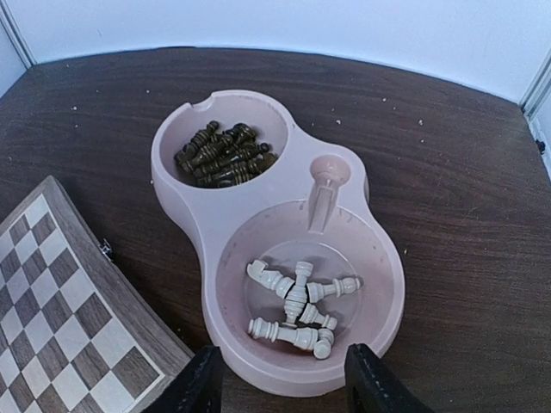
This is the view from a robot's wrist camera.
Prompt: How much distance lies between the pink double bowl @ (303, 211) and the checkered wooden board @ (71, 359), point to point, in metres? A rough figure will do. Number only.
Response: 0.23

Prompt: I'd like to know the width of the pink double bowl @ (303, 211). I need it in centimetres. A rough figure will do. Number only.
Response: 13

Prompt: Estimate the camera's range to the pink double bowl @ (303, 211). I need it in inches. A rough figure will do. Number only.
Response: 9

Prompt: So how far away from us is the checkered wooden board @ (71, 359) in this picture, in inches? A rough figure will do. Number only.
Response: 7

